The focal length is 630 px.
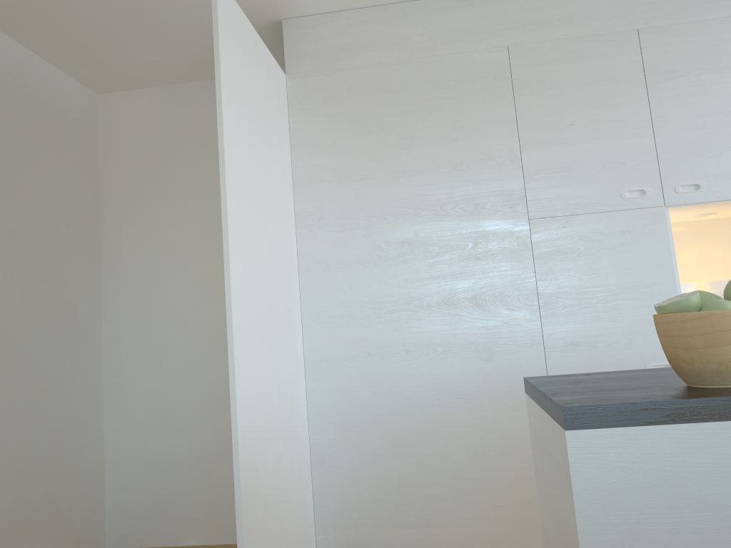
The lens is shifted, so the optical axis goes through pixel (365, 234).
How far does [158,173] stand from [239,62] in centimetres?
166

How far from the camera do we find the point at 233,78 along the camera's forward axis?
2308 millimetres

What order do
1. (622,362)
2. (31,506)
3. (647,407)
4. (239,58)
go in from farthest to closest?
(31,506) → (622,362) → (239,58) → (647,407)

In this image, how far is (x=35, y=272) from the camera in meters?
3.20

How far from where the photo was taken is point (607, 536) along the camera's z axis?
105 centimetres

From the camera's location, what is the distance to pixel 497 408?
282cm

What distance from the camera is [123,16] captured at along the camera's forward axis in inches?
121

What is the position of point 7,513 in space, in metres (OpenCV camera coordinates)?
(-1.61, 1.26, 2.84)

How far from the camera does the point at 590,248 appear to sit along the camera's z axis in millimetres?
2861

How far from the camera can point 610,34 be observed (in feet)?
9.79

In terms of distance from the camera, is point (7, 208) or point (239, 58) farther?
point (7, 208)

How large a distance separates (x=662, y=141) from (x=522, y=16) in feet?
2.90

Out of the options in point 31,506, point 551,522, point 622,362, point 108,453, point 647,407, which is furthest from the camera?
point 108,453

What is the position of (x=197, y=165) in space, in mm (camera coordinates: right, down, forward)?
(-1018, -418, 3824)

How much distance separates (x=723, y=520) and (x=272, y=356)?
1709 mm

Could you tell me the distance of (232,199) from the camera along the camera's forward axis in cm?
217

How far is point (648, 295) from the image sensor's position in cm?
280

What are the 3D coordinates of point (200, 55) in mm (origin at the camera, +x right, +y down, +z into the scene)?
(-925, -1006, 3551)

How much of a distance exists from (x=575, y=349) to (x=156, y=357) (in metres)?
2.34

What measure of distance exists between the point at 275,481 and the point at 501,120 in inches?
73.8

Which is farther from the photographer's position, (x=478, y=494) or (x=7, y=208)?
(x=7, y=208)

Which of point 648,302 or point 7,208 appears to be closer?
point 648,302

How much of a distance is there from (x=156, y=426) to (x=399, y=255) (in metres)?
1.82
